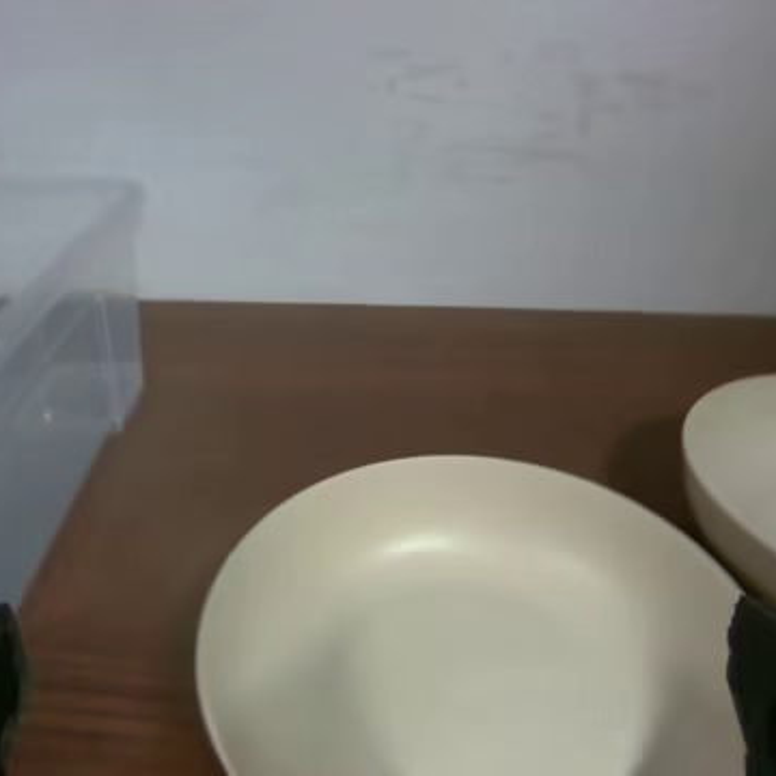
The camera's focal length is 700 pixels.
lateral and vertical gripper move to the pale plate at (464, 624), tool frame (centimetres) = right 5, down 15
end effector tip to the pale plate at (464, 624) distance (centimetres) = 23
